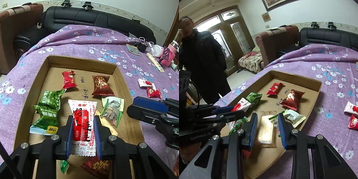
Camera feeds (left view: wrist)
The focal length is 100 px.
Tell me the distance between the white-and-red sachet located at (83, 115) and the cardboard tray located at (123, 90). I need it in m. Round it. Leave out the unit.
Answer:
0.16
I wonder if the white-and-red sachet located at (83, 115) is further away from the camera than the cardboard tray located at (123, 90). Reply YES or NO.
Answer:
NO.
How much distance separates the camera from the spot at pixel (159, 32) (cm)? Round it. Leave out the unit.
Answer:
132
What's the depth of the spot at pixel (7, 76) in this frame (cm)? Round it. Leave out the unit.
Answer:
21
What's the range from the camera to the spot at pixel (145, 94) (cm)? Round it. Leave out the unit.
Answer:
29
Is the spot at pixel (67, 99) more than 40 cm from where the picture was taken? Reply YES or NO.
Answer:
NO.
